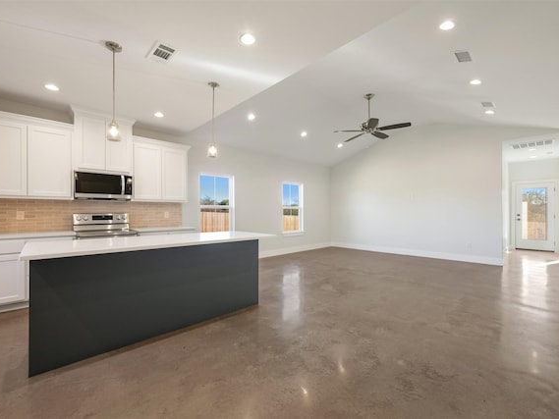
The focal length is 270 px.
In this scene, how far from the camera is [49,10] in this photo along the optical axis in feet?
6.34

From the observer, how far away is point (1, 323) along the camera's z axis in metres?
2.92

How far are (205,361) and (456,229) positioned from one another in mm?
6866

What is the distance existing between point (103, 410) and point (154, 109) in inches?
145

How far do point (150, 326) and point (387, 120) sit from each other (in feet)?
20.8

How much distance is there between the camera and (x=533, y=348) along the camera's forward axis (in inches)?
102

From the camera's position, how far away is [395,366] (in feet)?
7.46

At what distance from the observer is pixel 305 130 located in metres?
6.41

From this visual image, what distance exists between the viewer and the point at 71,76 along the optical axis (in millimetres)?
2943

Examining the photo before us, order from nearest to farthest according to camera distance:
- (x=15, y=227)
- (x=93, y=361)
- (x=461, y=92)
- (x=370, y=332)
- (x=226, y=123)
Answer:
(x=93, y=361) → (x=370, y=332) → (x=15, y=227) → (x=461, y=92) → (x=226, y=123)

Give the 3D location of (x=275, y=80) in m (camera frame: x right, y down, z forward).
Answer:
(-0.06, -1.51, 3.15)

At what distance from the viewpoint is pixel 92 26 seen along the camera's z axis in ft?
7.04

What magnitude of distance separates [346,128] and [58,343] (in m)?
6.49

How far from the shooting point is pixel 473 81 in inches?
154

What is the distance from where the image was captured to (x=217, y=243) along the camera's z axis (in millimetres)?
3181

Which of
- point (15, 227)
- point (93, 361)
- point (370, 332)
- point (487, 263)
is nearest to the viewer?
point (93, 361)

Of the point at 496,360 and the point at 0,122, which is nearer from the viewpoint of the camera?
the point at 496,360

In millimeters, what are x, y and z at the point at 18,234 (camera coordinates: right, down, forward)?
(-3389, 317, 3333)

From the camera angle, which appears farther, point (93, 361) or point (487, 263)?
point (487, 263)

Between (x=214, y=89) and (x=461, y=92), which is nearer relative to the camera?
(x=214, y=89)

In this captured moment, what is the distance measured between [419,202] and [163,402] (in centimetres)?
747

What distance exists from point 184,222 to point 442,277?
5165 millimetres

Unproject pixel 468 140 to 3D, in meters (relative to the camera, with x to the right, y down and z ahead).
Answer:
(4.51, -1.65, 6.68)
